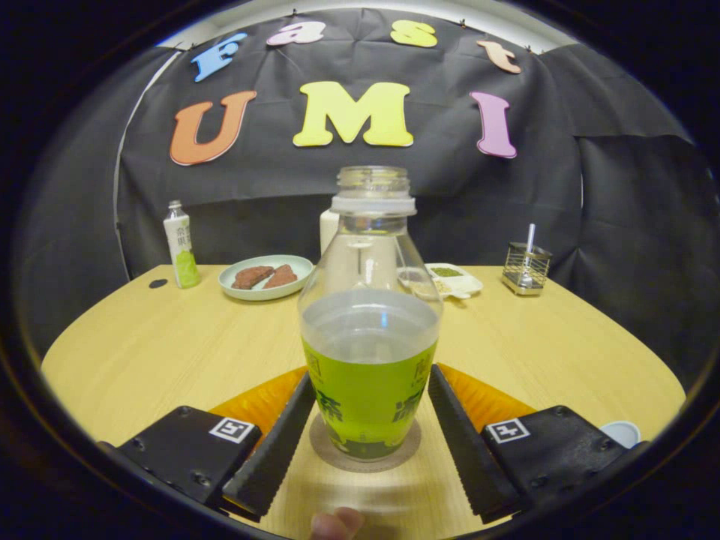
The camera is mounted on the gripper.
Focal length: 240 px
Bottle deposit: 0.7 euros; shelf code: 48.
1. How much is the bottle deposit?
The bottle deposit is 0.7 euros.
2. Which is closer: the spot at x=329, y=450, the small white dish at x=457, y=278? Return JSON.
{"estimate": "spot at x=329, y=450"}
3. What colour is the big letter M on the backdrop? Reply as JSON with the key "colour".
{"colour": "yellow"}
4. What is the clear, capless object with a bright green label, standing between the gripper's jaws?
It is a plastic drink bottle.
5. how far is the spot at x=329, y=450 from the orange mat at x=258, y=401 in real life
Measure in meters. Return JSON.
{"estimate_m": 0.093}
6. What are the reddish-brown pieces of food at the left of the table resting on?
A pale plate
